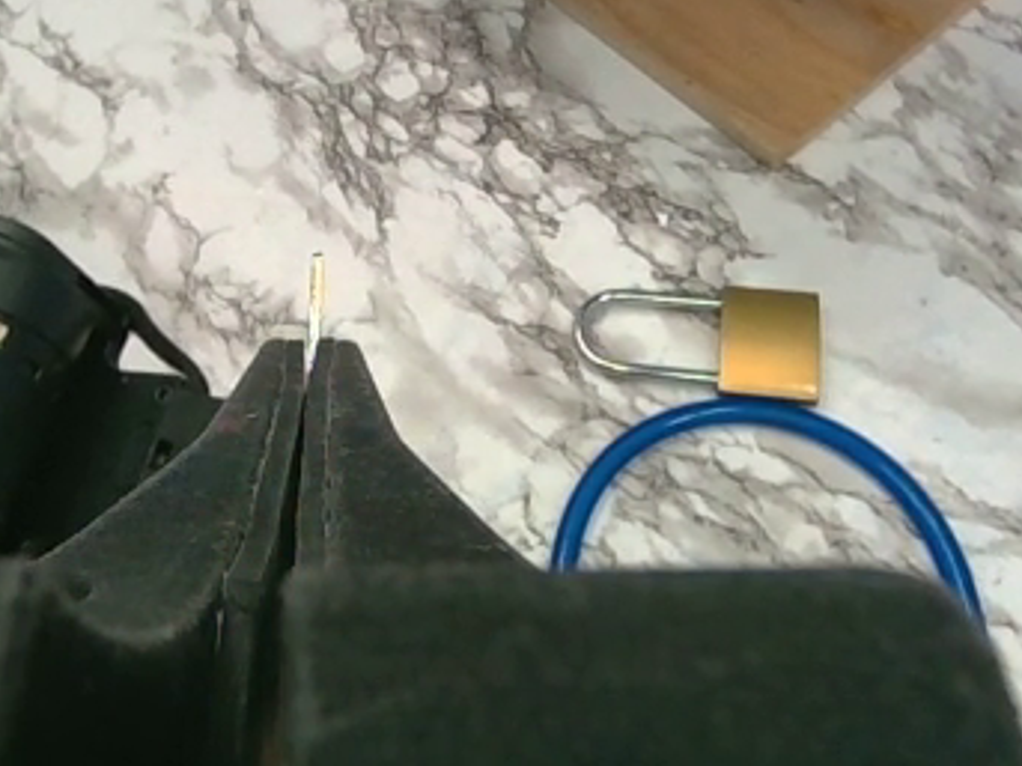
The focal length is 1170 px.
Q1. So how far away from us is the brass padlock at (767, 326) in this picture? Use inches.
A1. 21.8

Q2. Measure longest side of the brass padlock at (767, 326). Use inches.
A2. 4.5

